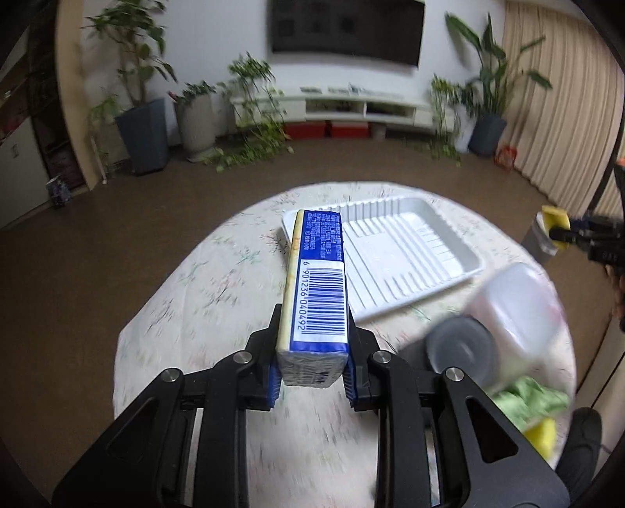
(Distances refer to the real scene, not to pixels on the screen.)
dist point (476, 152) to point (399, 236) - 101.7 inches
range to point (476, 152) - 80.2 inches
point (227, 172) depth value - 57.2 inches
farther target (point (399, 236), point (454, 343)) - Point (399, 236)
